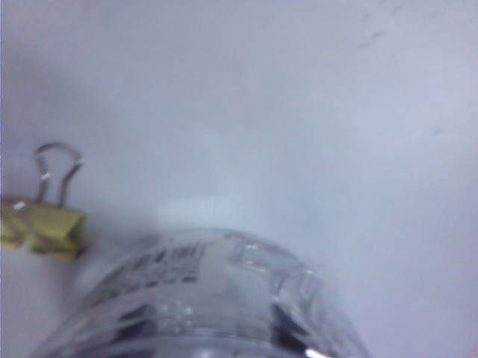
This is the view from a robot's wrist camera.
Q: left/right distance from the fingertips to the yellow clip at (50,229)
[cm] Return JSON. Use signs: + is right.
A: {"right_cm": -5.1}
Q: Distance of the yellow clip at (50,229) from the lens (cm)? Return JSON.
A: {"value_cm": 10.5}
